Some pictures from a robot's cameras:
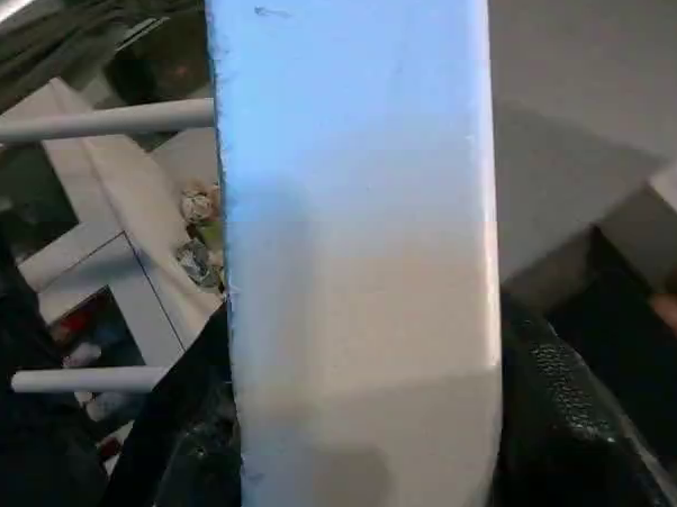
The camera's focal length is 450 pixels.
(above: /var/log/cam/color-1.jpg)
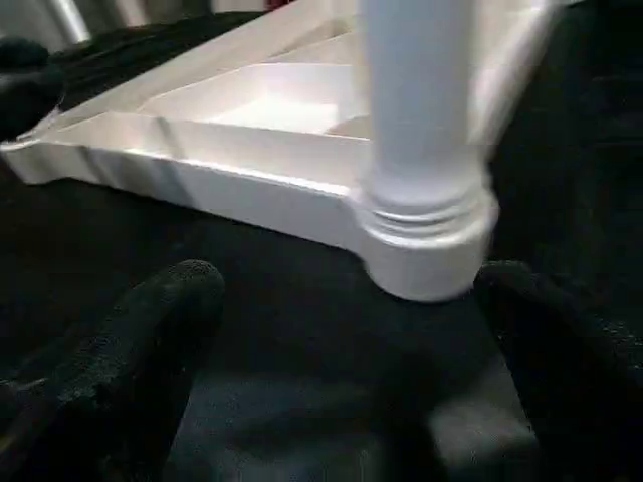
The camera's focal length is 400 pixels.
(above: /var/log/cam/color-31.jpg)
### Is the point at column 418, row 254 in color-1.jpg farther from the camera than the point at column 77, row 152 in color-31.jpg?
No.

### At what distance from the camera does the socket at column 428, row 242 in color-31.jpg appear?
16.1 cm.

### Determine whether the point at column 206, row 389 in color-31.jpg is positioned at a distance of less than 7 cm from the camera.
No.

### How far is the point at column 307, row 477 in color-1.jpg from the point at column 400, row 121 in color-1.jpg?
5.8 cm.

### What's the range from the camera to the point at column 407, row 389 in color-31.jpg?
15.1 cm.

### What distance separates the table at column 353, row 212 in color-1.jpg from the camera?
6.8 cm.

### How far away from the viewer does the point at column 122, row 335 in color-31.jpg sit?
6.7 cm.

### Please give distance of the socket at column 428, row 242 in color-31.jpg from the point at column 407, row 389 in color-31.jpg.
5.8 cm.

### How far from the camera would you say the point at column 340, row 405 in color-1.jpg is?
7.0 cm.

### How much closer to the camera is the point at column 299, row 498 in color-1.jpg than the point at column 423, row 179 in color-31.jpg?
8.3 cm.

